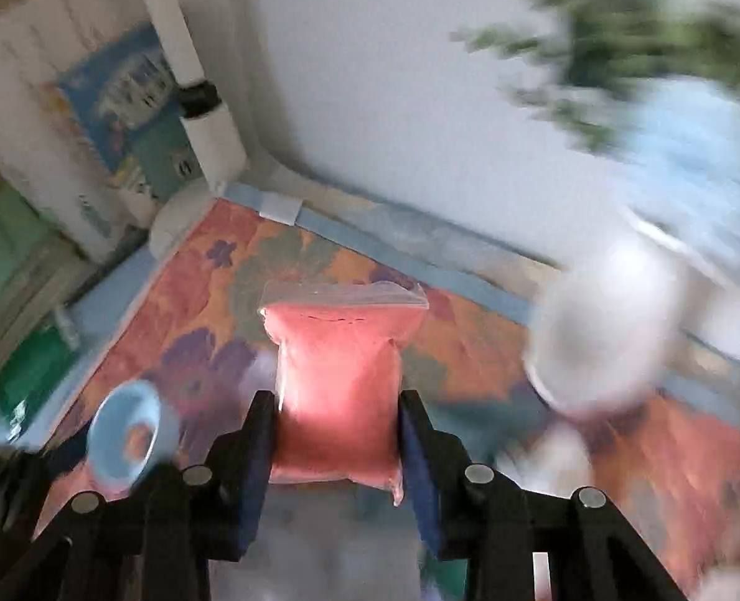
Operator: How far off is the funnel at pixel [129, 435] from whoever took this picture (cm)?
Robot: Around 20.8 cm.
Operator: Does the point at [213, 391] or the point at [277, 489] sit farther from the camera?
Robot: The point at [213, 391].
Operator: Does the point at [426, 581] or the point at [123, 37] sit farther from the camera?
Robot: The point at [123, 37].
